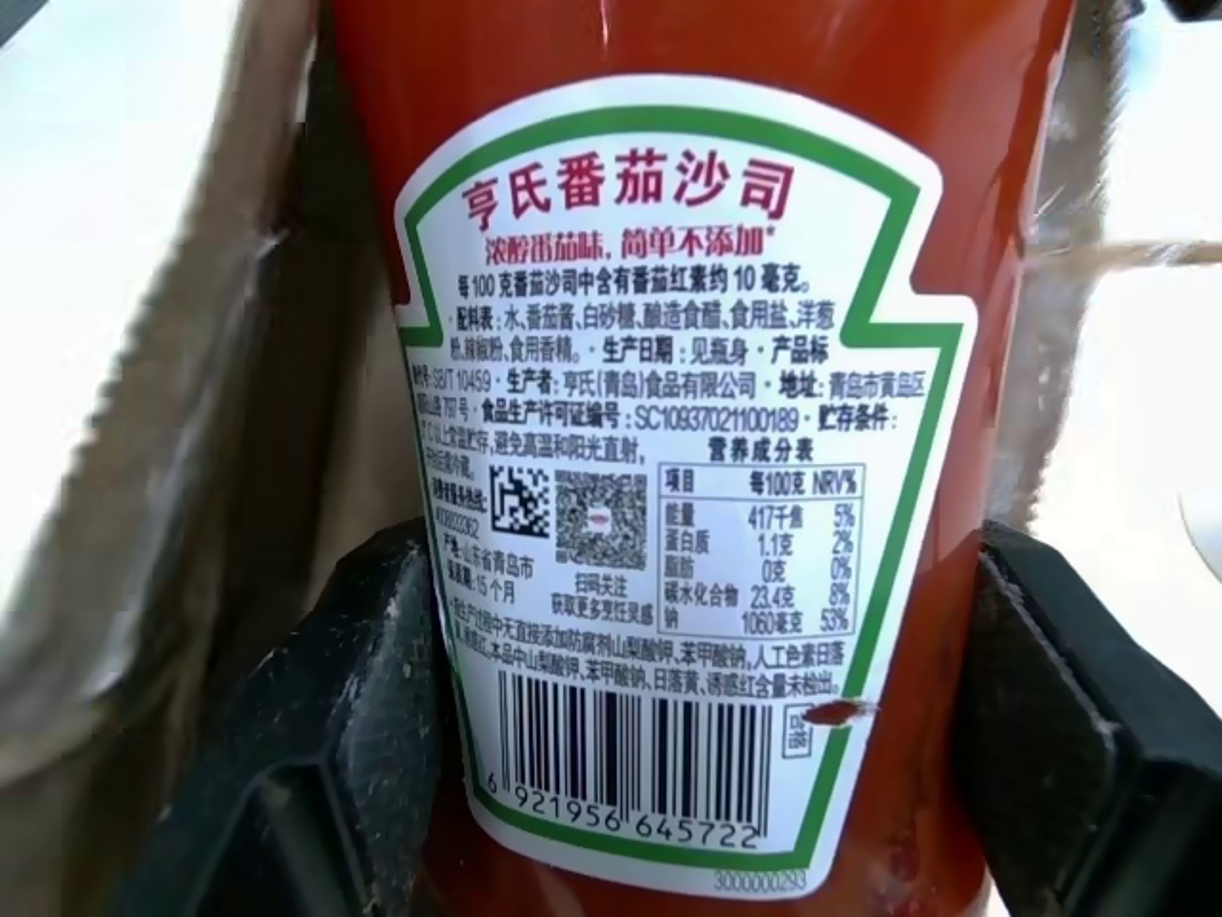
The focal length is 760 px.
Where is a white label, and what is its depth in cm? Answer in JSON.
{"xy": [684, 377], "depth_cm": 5.8}
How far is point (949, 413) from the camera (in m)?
0.06
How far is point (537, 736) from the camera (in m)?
0.07
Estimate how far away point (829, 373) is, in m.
0.06
